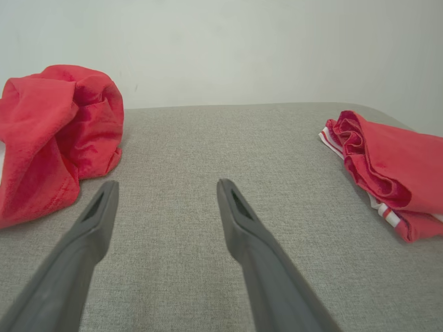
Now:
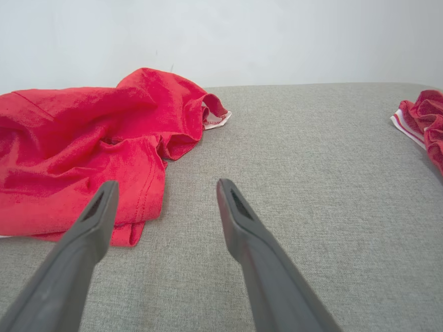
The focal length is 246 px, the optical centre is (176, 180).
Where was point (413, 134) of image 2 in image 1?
[336, 148]
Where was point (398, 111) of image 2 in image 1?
[325, 128]
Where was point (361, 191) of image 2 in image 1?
[286, 198]
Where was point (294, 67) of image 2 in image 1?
[247, 88]
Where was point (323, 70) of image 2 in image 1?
[273, 91]
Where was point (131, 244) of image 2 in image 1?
hidden
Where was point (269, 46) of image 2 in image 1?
[224, 69]
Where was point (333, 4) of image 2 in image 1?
[277, 34]
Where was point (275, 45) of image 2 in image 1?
[229, 68]
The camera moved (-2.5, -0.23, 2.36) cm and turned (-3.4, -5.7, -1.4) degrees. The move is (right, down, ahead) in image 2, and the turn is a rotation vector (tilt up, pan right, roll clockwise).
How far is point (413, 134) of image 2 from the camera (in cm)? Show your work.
Same point in image 1: (336, 148)
Lens distortion: too large to triangulate
Depth by eye ≈ 25.0 cm
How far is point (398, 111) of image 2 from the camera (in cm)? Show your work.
Same point in image 1: (325, 128)
Lens distortion: too large to triangulate
Depth by eye ≈ 26.9 cm
